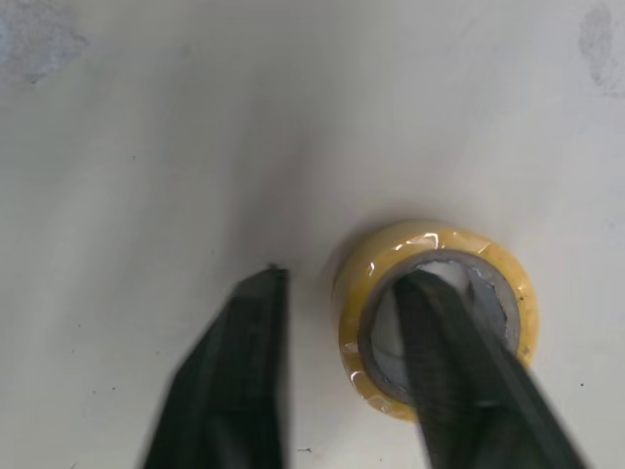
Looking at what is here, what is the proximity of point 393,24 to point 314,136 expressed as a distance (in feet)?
0.105

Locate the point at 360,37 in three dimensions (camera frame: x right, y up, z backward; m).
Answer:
(0.012, 0.047, -0.090)

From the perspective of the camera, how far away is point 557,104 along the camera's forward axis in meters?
0.098

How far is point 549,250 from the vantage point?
106 millimetres

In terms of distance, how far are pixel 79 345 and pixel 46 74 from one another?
6.6 centimetres

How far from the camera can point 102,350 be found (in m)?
0.100

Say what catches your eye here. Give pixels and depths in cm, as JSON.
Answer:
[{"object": "yellow tape roll", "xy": [439, 238], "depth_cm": 8.4}]

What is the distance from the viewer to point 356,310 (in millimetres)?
86

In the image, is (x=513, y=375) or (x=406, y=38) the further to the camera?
(x=406, y=38)

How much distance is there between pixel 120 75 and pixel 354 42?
0.177 feet

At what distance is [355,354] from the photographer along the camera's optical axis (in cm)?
8.9

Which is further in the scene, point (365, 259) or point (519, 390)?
point (365, 259)

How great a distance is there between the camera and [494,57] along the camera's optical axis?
3.71 inches

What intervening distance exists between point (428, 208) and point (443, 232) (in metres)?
0.017

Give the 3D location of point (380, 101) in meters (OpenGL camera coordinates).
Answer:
(0.017, 0.033, -0.093)

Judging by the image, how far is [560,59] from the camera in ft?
0.315

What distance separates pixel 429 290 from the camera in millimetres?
81
